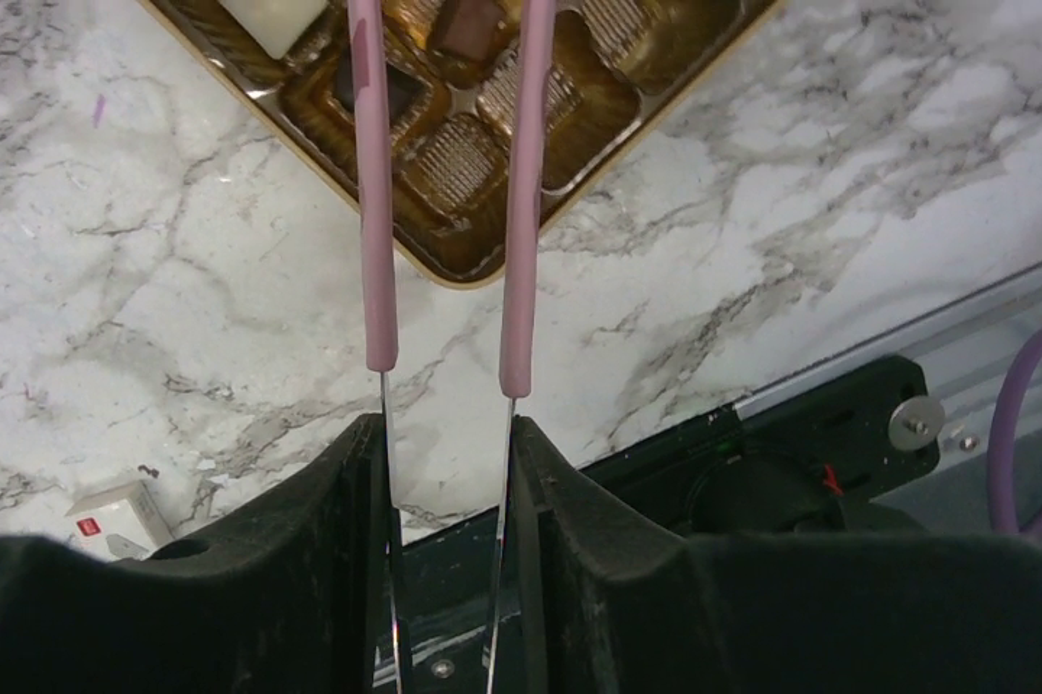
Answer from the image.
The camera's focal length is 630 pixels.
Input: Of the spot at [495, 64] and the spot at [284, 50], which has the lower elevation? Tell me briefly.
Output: Of the spot at [495, 64] and the spot at [284, 50], the spot at [284, 50] is lower.
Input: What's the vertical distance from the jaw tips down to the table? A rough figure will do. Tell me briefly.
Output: The fingertips are 13 centimetres off the table.
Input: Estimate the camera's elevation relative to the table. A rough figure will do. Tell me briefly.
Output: The camera is 26 centimetres above the table.
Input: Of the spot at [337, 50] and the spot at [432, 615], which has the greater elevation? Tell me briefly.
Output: The one that's higher is the spot at [337, 50].
